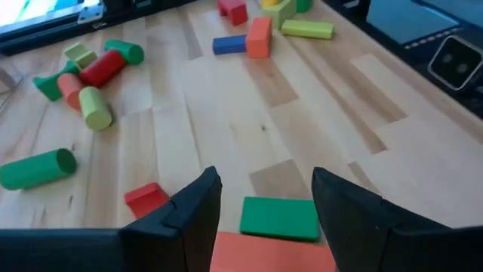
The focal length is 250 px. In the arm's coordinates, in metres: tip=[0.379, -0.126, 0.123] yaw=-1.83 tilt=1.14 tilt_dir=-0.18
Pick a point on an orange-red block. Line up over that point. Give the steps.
Orange-red block: pixel (272, 253)
Where the gripper would land: (280, 255)
Gap right in the picture: about -0.006 m
Gap up in the picture: about 0.002 m
Picture right, in the arm's axes = (cos(yaw), sin(yaw)) = (cos(-1.83), sin(-1.83)) = (-0.256, -0.967)
Picture up, in the arm's axes = (-sin(yaw), cos(yaw)) = (0.967, -0.256)
Move = gap right * picture right + gap up * picture up = -0.006 * (-0.256, -0.967) + 0.002 * (0.967, -0.256) = (0.003, 0.005) m
New position = tip + move = (0.379, -0.126) + (0.003, 0.005) = (0.382, -0.121) m
Length of the move = sqrt(0.003^2 + 0.005^2) = 0.006 m
Already lined up (within 0.02 m)? 0.006 < 0.02, so yes
